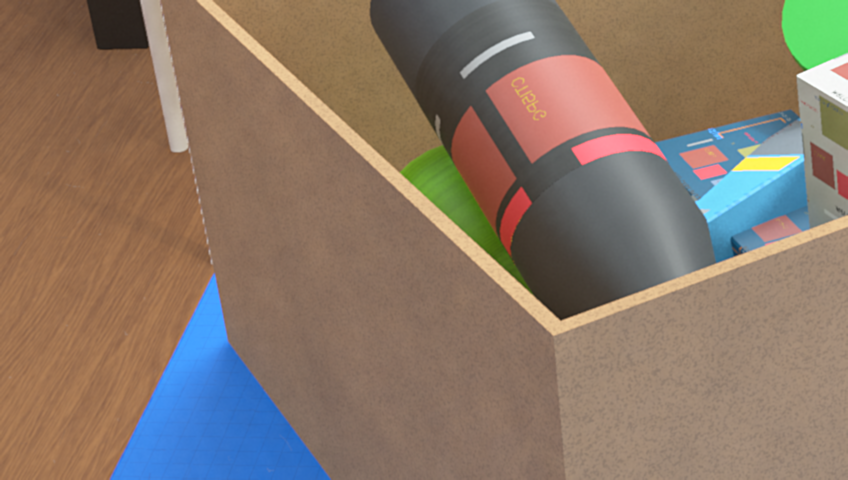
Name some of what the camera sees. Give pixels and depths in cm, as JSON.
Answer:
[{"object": "bottle", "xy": [546, 148], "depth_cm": 56.9}]

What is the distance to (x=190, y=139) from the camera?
69.3 centimetres

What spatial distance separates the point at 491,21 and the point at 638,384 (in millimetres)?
196

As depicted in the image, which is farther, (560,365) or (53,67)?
(53,67)

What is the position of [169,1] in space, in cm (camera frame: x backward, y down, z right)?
(-65.5, -8.7, -9.3)

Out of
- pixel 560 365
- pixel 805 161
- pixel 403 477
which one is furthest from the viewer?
pixel 805 161

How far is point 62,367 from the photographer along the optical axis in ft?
7.717

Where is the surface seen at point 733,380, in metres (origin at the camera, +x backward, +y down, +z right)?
(-0.452, 0.035, 0.078)

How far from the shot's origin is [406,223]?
19.32 inches

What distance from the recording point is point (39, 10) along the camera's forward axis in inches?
134.98

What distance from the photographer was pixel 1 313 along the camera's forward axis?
97.87 inches

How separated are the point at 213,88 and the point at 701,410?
0.832 ft

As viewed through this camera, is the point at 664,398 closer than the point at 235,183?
Yes

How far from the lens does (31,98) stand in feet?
10.128

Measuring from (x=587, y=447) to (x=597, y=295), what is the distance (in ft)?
0.377

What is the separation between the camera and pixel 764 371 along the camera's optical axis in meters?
0.456

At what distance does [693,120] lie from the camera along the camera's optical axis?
0.799 m

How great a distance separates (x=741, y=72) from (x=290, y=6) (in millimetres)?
224
